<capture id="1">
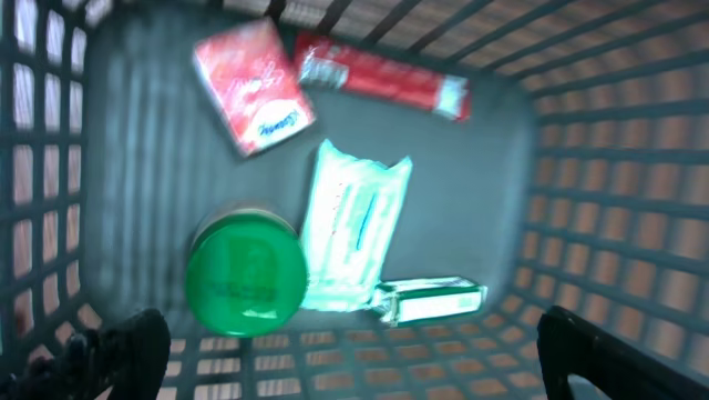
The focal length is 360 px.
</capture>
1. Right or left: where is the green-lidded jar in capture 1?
left
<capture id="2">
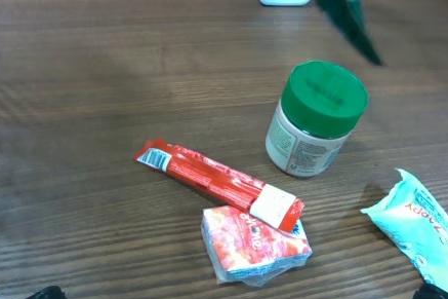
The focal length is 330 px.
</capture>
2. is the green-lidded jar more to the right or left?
right
